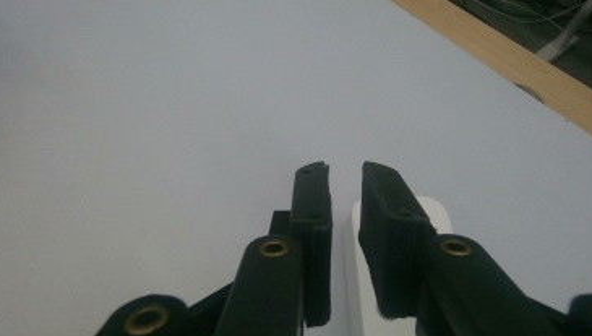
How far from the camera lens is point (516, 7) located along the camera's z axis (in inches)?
64.50

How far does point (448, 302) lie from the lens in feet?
0.20

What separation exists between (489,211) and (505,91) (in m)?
0.15

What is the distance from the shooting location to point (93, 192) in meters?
0.26

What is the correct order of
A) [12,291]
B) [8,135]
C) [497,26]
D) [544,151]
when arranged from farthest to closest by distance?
[497,26]
[544,151]
[8,135]
[12,291]

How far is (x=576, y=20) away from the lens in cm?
132.1

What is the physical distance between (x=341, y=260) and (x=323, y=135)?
0.360 ft

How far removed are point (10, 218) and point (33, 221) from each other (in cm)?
1.6

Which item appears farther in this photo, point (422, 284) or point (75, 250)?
point (75, 250)

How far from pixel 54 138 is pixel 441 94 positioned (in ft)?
1.12

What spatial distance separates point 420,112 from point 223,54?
19.9cm

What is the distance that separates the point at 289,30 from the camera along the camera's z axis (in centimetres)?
37.7

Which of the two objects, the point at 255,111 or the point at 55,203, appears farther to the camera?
the point at 255,111

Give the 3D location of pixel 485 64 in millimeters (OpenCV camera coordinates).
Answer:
(206, -112, 374)

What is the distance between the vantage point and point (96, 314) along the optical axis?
0.715 feet

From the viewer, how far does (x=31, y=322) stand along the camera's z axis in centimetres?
21.4

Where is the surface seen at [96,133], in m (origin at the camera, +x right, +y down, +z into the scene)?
(-0.162, -0.028, 0.290)

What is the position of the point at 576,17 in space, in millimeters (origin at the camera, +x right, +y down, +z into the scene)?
(1080, -581, 1316)

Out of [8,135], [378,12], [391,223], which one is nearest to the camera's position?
[391,223]

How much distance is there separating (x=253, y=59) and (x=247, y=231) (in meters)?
0.18

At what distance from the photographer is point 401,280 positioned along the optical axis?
0.255ft

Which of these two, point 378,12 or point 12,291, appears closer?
point 12,291

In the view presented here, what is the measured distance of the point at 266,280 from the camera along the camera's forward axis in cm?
6.4
